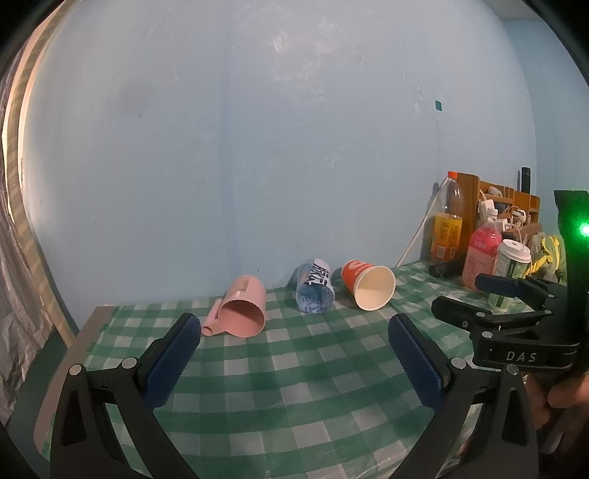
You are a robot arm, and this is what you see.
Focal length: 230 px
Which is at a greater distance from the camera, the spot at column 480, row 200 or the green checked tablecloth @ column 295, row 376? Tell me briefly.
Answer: Looks like the spot at column 480, row 200.
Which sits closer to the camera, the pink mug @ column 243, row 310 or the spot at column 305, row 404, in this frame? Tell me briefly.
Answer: Looks like the spot at column 305, row 404.
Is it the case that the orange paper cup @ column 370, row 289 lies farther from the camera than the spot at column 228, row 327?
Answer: Yes.
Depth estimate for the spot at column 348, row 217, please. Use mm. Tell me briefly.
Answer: 490 mm, roughly.
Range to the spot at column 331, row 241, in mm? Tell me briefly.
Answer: Depth: 497 mm.
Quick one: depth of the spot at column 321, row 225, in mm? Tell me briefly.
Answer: Maybe 477 mm.
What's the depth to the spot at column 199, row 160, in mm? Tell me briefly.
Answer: The depth is 367 mm.
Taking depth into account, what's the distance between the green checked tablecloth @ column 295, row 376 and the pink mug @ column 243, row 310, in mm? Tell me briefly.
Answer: About 166 mm, straight-line.
